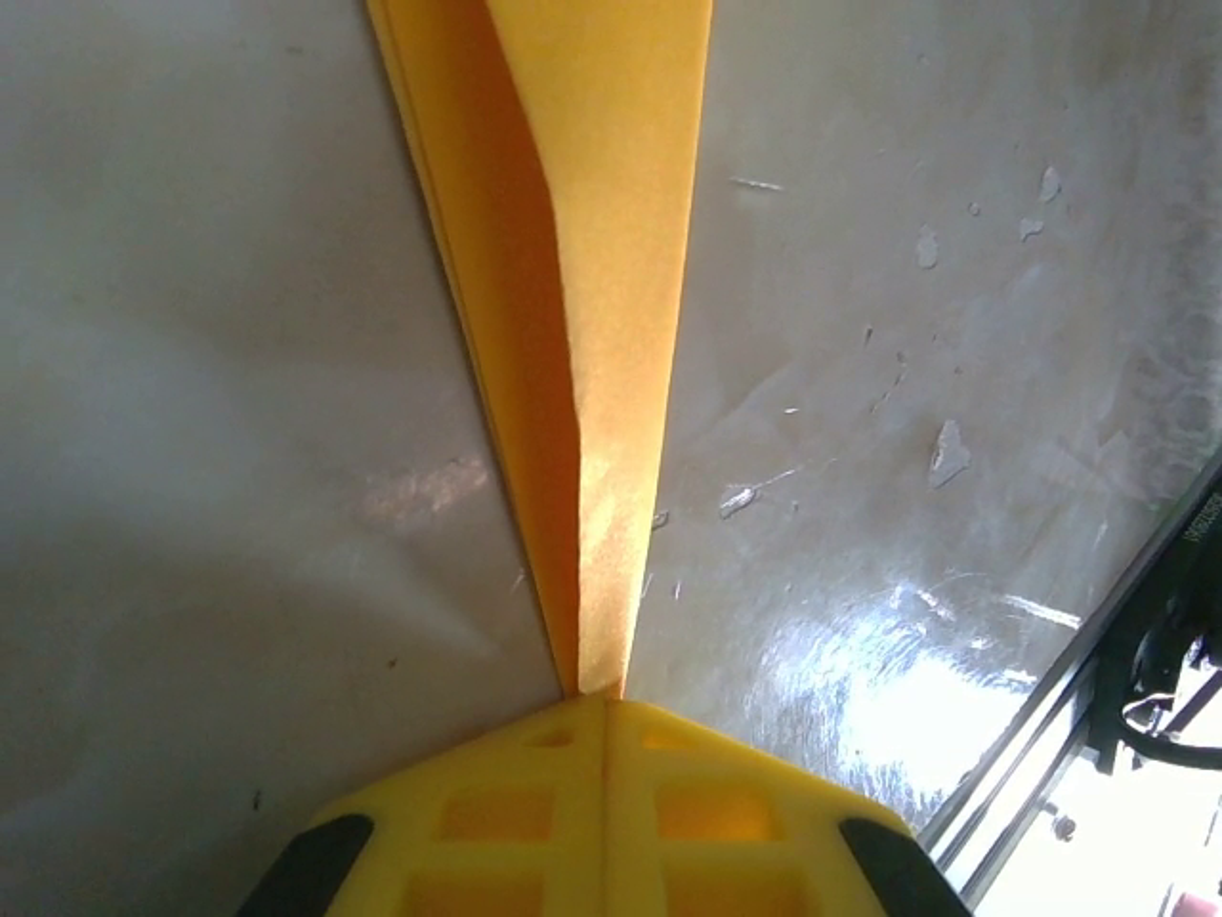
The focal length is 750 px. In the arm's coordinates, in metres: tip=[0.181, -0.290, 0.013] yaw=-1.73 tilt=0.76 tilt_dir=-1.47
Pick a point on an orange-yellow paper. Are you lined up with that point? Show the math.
Orange-yellow paper: at (548, 113)
Going straight down, the gripper lands at: (595, 732)
Error right in the image ≈ -0.012 m
Error up in the image ≈ 0.070 m
Image right, in the arm's axes = (cos(yaw), sin(yaw)) = (cos(-1.73), sin(-1.73)) = (-0.159, -0.987)
Image up, in the arm's axes = (-sin(yaw), cos(yaw)) = (0.987, -0.159)
Move = error right * image right + error up * image up = -0.012 * (-0.159, -0.987) + 0.070 * (0.987, -0.159) = (0.071, 0.001) m
Goal = tip + move = (0.181, -0.290) + (0.071, 0.001) = (0.252, -0.289) m
Length of the move = sqrt(0.071^2 + 0.001^2) = 0.071 m
Lined up (within 0.02 m)? 0.071 >= 0.02, so no
